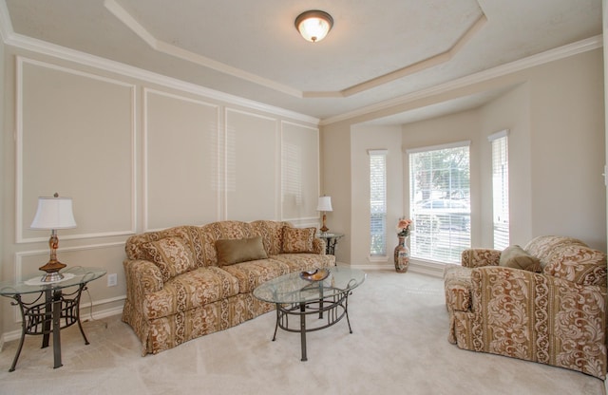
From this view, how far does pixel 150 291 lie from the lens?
239 cm

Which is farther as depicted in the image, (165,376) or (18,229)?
(18,229)

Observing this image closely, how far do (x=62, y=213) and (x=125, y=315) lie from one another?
126 cm

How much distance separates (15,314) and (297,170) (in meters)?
3.89

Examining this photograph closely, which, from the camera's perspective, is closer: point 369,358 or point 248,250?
point 369,358

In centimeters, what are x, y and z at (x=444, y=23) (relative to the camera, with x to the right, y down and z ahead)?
(129, -161, 261)

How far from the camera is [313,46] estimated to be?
3.00 m

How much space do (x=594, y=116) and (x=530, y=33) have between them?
3.35 ft

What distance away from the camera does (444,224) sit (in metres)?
4.62

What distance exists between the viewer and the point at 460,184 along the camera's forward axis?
4.44 meters

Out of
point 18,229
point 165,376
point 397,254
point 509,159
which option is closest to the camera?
point 165,376

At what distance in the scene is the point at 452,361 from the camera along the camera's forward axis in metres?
2.20

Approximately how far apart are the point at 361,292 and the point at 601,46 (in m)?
3.58

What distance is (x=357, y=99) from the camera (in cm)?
439

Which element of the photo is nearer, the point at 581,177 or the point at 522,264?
the point at 522,264

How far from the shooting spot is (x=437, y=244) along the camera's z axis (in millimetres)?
4676

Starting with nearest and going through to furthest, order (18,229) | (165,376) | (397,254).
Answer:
(165,376) < (18,229) < (397,254)

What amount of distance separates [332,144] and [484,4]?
3279 mm

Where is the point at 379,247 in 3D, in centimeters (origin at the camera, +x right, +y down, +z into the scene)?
(136, 90, 512)

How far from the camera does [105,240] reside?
3082 millimetres

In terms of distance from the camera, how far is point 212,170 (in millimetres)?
3928

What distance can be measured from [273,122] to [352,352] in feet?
11.9

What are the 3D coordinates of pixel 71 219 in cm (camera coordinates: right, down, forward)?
(-196, 19, 239)
